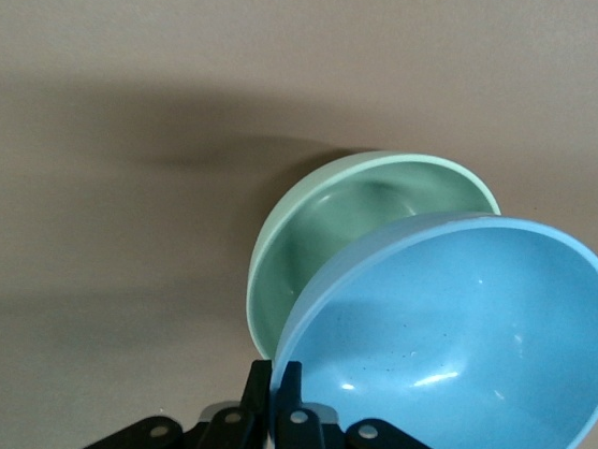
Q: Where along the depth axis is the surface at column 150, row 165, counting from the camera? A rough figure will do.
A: about 0.19 metres
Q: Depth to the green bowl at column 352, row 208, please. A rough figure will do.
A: about 0.22 metres
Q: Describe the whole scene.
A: Two empty bowls, one light blue and one pale green, sit against a plain beige-grey surface, with the blue one overlapping the green one. Black gripper fingers at the bottom of the view meet the edge of the blue bowl. A soft shadow spreads to the left of the bowls.
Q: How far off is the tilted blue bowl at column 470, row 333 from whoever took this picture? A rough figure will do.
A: about 0.18 metres
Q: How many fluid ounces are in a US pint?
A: 16 fluid ounces
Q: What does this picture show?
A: It shows a black gripper at the rim of a light blue bowl, with a pale green bowl partly hidden behind it on a plain surface.
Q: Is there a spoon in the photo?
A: No, there isn't one.
